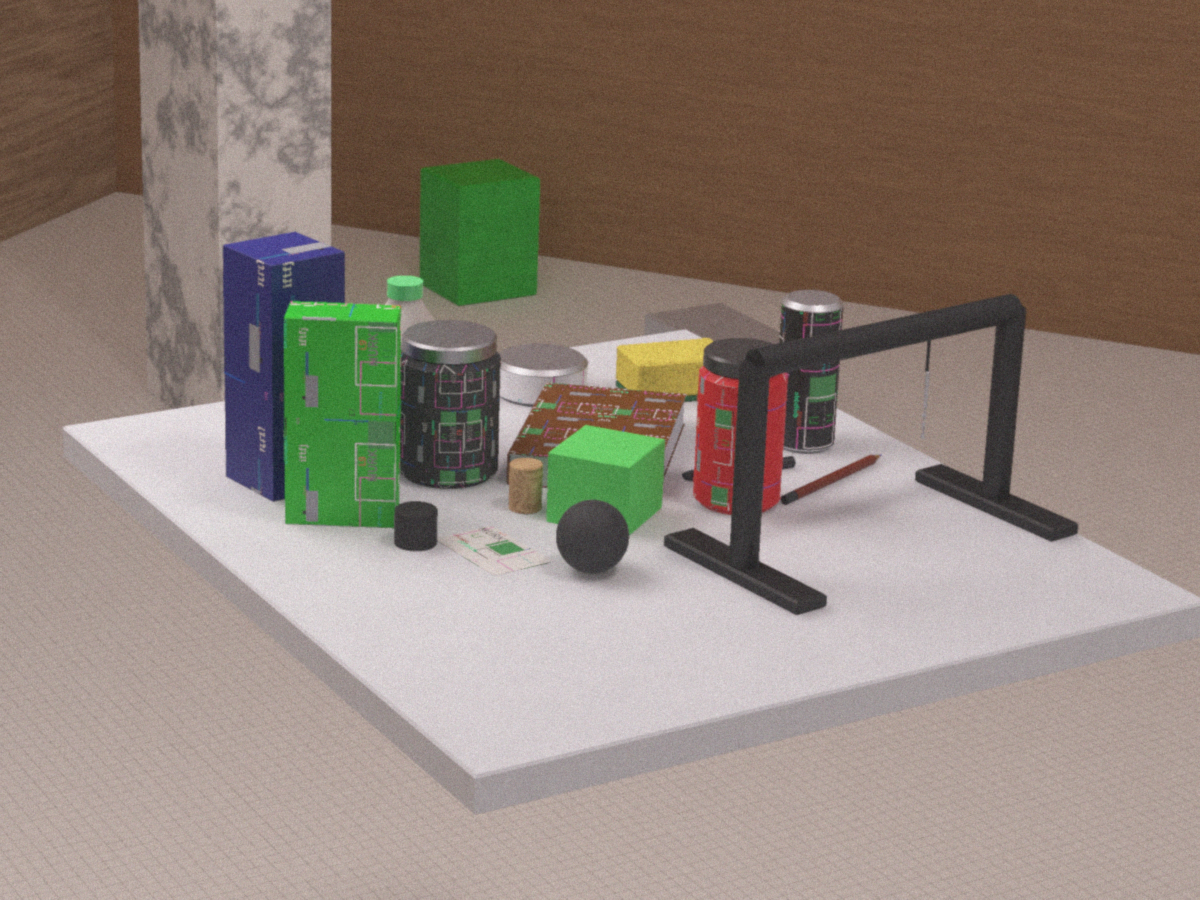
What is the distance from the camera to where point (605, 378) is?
8.553 ft

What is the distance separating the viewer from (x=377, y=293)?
5.568 meters

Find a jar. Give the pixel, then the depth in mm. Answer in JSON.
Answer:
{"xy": [449, 404], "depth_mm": 2298}

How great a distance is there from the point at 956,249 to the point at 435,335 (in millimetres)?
3303

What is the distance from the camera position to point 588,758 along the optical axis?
6.207ft

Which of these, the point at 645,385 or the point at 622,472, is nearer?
the point at 622,472

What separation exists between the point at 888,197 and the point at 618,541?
3.462 metres

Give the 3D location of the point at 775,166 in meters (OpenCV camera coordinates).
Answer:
(0.347, -0.561, 5.590)

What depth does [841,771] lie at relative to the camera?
368.3 cm

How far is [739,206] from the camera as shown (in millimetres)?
5646

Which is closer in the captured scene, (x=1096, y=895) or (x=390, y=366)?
(x=390, y=366)

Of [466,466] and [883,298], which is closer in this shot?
[466,466]

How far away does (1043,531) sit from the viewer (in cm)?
226.8

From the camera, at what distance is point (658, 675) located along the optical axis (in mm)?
2003

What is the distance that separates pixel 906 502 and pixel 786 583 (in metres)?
0.237

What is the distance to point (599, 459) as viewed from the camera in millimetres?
2235

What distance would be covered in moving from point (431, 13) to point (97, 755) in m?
2.499

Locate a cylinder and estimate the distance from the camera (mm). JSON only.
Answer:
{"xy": [415, 526], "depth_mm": 2193}

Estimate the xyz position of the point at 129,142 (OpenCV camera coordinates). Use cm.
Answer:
(-102.4, -66.9, 614.9)
